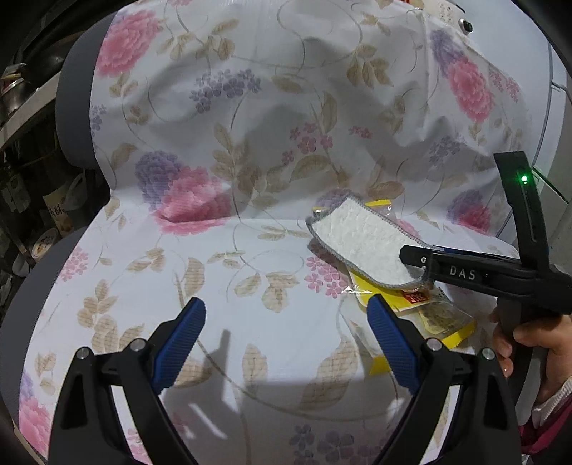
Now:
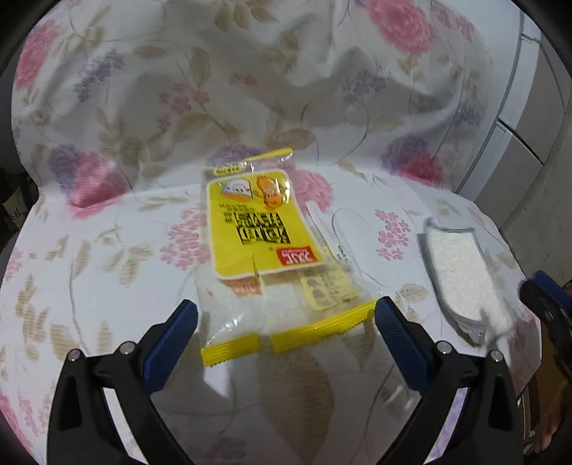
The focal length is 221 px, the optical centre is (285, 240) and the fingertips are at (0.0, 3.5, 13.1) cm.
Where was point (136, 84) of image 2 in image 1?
[271, 114]
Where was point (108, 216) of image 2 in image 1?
[219, 238]
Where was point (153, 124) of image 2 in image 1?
[277, 156]
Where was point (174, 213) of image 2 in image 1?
[301, 245]
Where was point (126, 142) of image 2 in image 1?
[246, 167]
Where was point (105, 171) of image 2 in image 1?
[214, 191]
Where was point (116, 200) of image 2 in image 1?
[219, 223]
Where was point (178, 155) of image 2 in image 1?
[292, 190]
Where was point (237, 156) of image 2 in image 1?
[342, 200]
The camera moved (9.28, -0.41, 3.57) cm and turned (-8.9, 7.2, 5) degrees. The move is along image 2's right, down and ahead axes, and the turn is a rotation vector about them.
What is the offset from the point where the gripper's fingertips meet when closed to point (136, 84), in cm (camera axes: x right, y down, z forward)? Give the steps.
In image 1: (271, 114)
Lens distortion: too large to triangulate
Depth ≈ 13.7 cm
Right of the camera ≈ -14.5 cm
Down from the camera ≈ -15.2 cm
Offset = (right, down, depth) - fingertips = (-14.5, -15.2, 13.7) - (0.0, 3.5, 13.1) = (-14.5, -18.7, 0.6) cm
Is that point where the fingertips would close? no
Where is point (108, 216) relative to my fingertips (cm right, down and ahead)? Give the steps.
In image 1: (219, 238)
Lens distortion: too large to triangulate
Depth ≈ 18.3 cm
Right of the camera ≈ -19.3 cm
Down from the camera ≈ -2.6 cm
Offset = (right, down, depth) - fingertips = (-19.3, -2.6, 18.3) - (0.0, 3.5, 13.1) = (-19.3, -6.1, 5.2) cm
Is that point where the fingertips would close? no
